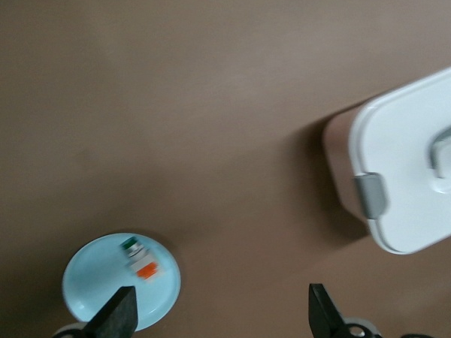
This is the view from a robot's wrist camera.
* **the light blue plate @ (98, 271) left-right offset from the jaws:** left 0.23 meters
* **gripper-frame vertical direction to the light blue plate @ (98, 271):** down
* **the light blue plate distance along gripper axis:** 0.31 meters
